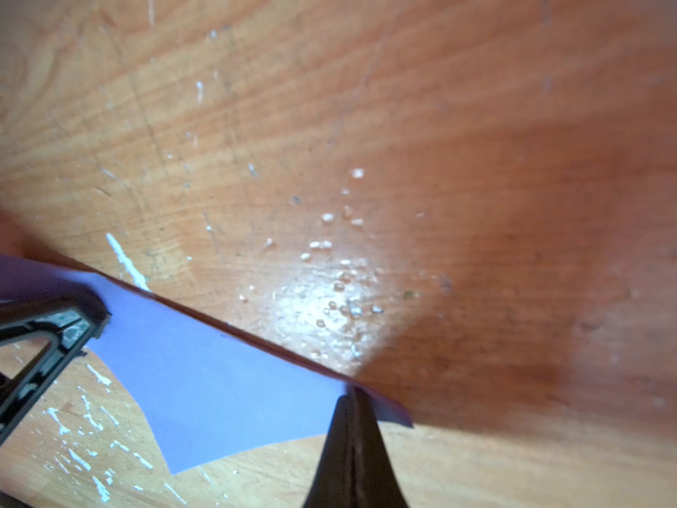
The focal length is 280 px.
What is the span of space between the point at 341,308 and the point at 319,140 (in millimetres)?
45

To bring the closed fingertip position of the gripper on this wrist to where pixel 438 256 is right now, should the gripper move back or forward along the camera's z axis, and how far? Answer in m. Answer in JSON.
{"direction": "back", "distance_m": 0.027}

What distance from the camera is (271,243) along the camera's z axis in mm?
86

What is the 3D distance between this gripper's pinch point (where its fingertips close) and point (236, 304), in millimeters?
53

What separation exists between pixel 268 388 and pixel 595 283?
0.350 ft

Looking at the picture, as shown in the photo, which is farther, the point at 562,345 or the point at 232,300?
the point at 232,300

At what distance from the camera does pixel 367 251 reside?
76 mm

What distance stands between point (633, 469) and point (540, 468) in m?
0.021

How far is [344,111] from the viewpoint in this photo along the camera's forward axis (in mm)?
65

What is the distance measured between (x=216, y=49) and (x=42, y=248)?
12.8 cm

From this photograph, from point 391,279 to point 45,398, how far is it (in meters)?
0.269

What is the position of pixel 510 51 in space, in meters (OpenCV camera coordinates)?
(0.032, -0.035, 0.050)

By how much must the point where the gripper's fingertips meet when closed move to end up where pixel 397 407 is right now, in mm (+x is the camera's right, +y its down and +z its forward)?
(13, -3, -4)

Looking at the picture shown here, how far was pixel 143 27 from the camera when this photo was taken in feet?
0.247

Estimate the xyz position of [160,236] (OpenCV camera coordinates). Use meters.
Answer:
(-0.062, -0.006, 0.103)

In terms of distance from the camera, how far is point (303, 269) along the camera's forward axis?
0.085 metres

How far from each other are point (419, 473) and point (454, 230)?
86mm

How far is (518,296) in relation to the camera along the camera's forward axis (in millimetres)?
65

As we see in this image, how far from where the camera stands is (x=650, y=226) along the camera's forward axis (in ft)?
0.168

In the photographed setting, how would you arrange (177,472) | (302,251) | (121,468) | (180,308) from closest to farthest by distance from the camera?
(302,251) < (180,308) < (177,472) < (121,468)

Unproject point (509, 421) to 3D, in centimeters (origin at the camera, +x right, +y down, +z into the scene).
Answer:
(4.9, 4.5, 7.9)

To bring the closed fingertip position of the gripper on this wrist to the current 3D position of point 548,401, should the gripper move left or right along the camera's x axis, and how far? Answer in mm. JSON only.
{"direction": "right", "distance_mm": 49}

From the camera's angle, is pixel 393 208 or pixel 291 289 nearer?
pixel 393 208

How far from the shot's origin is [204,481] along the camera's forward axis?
16.7 centimetres

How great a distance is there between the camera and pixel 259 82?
0.227 ft

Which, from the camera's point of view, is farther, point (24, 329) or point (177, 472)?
point (177, 472)

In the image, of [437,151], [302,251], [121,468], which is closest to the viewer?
[437,151]
